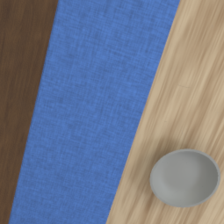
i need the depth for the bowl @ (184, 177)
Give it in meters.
0.390 m or so.
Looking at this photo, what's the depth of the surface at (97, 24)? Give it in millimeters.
Depth: 328 mm.
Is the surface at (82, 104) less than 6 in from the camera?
No.
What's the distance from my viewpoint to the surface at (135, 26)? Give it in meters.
Looks like 0.326 m.
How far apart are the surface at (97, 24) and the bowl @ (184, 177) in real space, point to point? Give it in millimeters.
Around 218 mm.
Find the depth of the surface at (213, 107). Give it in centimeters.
Roughly 35.7 cm from the viewpoint.
